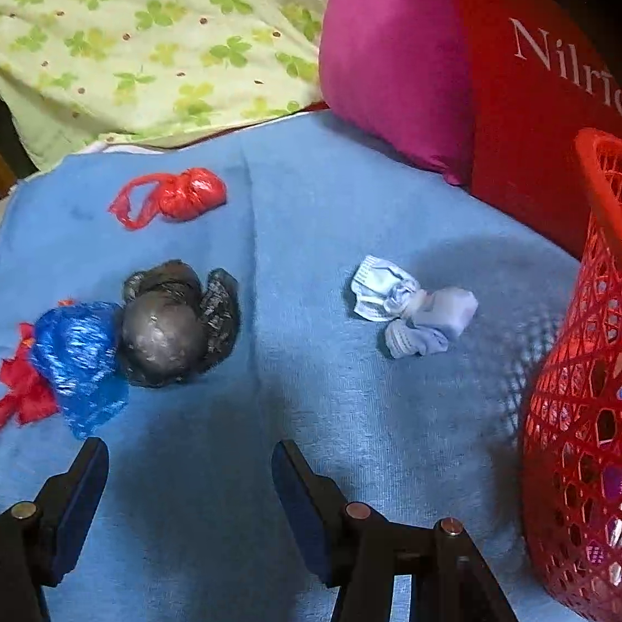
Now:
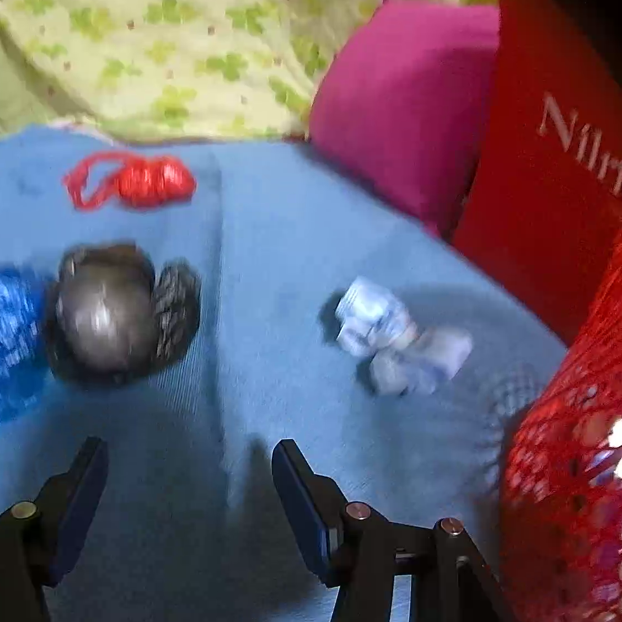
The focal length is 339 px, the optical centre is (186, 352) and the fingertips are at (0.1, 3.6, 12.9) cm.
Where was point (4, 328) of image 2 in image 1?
[86, 355]
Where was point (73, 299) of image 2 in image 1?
[134, 324]
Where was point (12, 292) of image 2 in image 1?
[87, 327]
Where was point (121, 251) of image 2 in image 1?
[169, 270]
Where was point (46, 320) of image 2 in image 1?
[118, 343]
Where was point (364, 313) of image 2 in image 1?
[376, 287]
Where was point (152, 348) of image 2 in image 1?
[204, 347]
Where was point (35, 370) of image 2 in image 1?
[118, 380]
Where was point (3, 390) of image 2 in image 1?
[96, 400]
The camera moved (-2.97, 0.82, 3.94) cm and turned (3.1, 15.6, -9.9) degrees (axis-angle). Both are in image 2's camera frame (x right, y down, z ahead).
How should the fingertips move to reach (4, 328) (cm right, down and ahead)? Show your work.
Match in image 1: (86, 355)
Lens distortion: too large to triangulate
Depth by eye ≈ 14.0 cm
Right of the camera ≈ -8.4 cm
Down from the camera ≈ -1.1 cm
Offset = (right, down, depth) − fingertips = (-8.4, -1.1, 14.0) − (0.1, 3.6, 12.9) = (-8.5, -4.7, 1.1) cm
Would the fingertips close on that exact spot? no
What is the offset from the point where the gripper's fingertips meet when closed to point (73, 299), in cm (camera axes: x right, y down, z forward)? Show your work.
Match in image 1: (134, 324)
Lens distortion: too large to triangulate
Depth by eye ≈ 13.7 cm
Right of the camera ≈ -4.8 cm
Down from the camera ≈ -2.3 cm
Offset = (right, down, depth) − fingertips = (-4.8, -2.3, 13.7) − (0.1, 3.6, 12.9) = (-4.9, -5.9, 0.8) cm
Would the fingertips close on that exact spot? no
